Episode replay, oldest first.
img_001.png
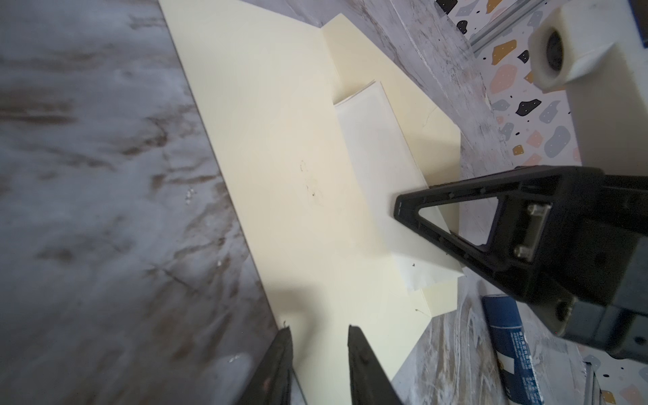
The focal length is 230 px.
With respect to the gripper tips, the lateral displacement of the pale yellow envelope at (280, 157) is 1.9 cm left.
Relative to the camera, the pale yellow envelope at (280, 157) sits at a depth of 12.0 cm.
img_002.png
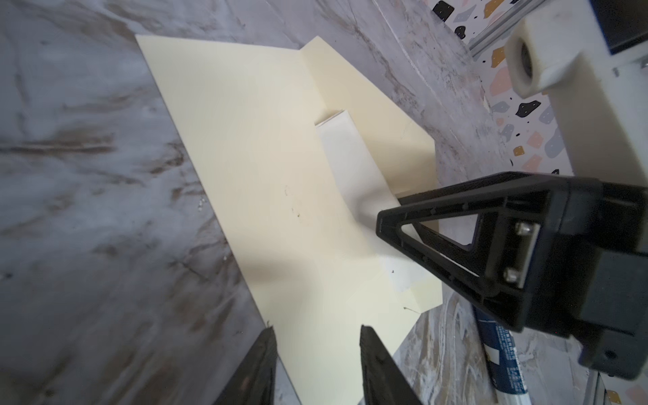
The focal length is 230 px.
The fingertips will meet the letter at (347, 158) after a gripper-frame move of 2.4 cm right, 4.5 cm up and 11.2 cm forward.
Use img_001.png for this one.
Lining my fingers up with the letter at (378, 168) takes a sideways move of 4.2 cm right.
